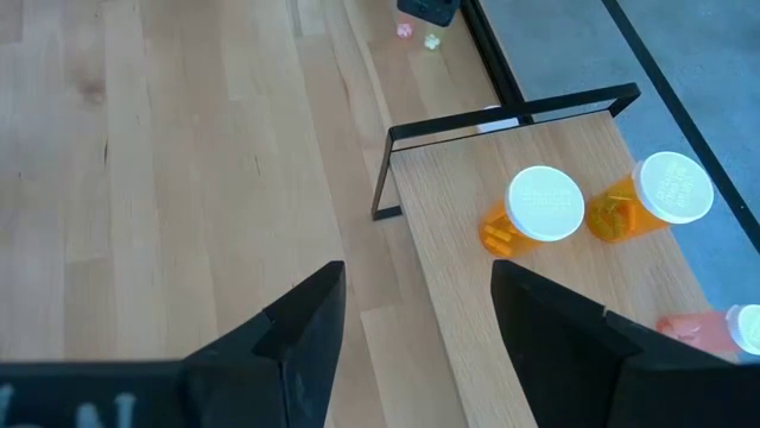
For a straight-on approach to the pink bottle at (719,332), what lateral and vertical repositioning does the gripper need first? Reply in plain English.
The in-plane displacement between the gripper axis and the pink bottle at (719,332) amounts to 194 mm right and 92 mm down.
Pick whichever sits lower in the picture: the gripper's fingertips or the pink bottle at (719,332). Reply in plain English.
The pink bottle at (719,332) is lower in the picture.
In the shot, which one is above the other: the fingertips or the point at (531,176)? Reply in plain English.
In the shot, the point at (531,176) is above the fingertips.
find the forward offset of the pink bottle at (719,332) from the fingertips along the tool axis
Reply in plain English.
The approach depth from the fingertips to the pink bottle at (719,332) is about 92 mm.
